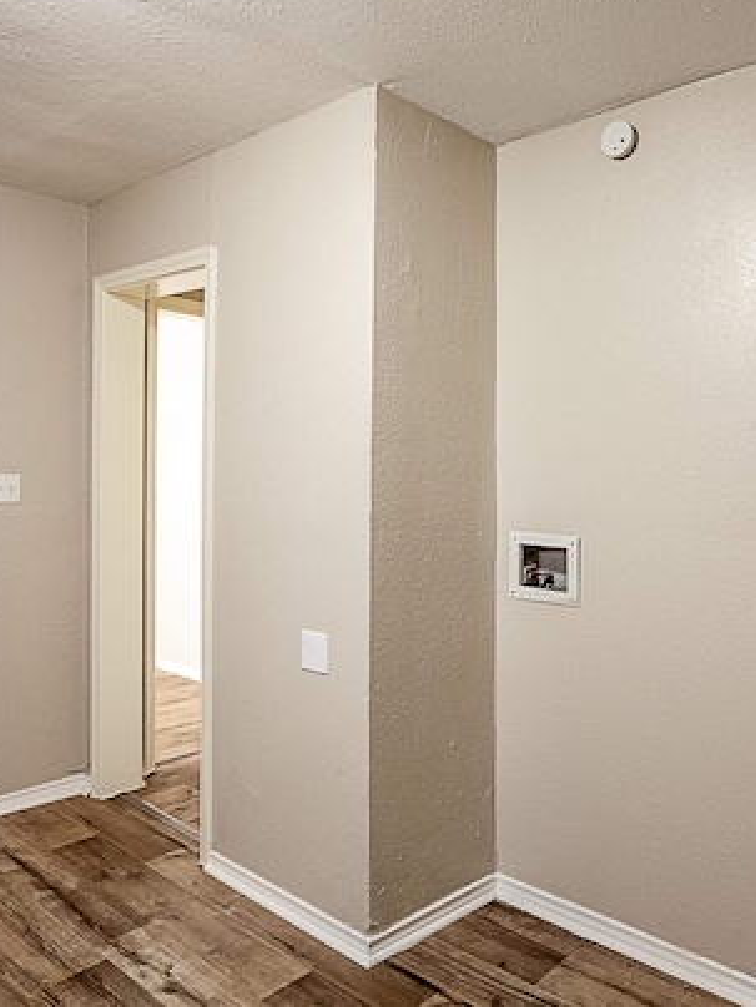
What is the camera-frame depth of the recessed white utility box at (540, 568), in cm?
263.3
